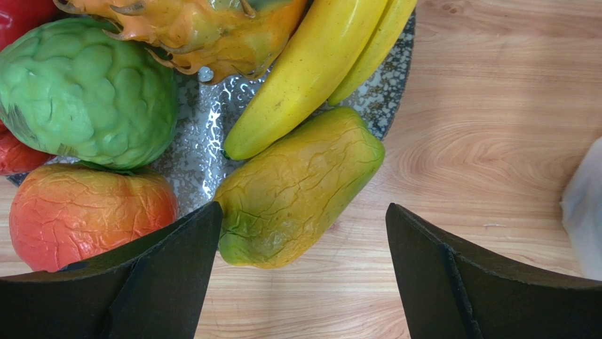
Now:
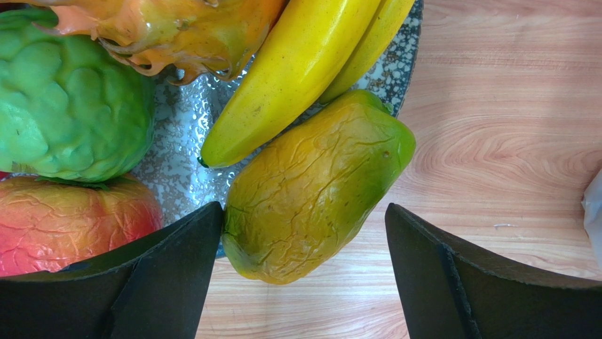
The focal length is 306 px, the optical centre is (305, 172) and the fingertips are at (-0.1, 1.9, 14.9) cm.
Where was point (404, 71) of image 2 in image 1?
[399, 79]
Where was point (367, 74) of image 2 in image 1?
[367, 82]
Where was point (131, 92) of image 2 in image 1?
[163, 92]
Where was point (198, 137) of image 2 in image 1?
[214, 136]
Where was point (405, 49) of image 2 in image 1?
[400, 60]
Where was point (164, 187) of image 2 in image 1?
[180, 181]
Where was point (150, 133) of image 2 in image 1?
[173, 130]
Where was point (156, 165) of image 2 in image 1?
[174, 161]
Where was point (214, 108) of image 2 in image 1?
[229, 109]
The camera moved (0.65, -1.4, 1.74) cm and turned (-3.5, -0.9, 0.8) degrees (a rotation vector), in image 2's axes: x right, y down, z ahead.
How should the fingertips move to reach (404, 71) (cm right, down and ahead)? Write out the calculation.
In image 1: (399, 79)
Lens distortion: small
With the camera's turn undone = (399, 79) rotated by (3.5, 0.9, -0.8) degrees = (405, 56)
Disparity in y = 56 − 71 = -15 px
Pixels from centre = 56 − 172 = -116 px
Depth = (focal length × move down − pixels from centre × move ahead) ÷ disparity = (306 × (-1.4) − (-116) × 1.74) ÷ (-15) = (-428.4 − (-201.84)) ÷ (-15) = -226.56 ÷ (-15) = 15.1 cm
Right of the camera = (x − centre x) × depth ÷ focal length = (404 − 305) × 15.1 ÷ 306 = 4.9 cm
Down from the camera = (y − centre y) × depth ÷ focal length = (71 − 172) × 15.1 ÷ 306 = -5.0 cm
From the fingertips = (right, down, depth) − fingertips = (4.9, -5.0, 15.1) − (-0.1, 1.9, 14.9) = (5.0, -6.9, 0.2) cm
Between the fingers? no
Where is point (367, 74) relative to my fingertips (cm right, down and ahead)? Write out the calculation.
In image 1: (367, 82)
Lens distortion: small
With the camera's turn undone = (367, 82) rotated by (3.5, 0.9, -0.8) degrees = (372, 60)
Disparity in y = 60 − 74 = -14 px
Pixels from centre = 60 − 172 = -112 px
Depth = (focal length × move down − pixels from centre × move ahead) ÷ disparity = (306 × (-1.4) − (-112) × 1.74) ÷ (-14) = (-428.4 − (-194.88)) ÷ (-14) = -233.52 ÷ (-14) = 16.7 cm
Right of the camera = (x − centre x) × depth ÷ focal length = (367 − 305) × 16.7 ÷ 306 = 3.4 cm
Down from the camera = (y − centre y) × depth ÷ focal length = (74 − 172) × 16.7 ÷ 306 = -5.3 cm
From the fingertips = (right, down, depth) − fingertips = (3.4, -5.3, 16.7) − (-0.1, 1.9, 14.9) = (3.5, -7.2, 1.8) cm
Between the fingers? no
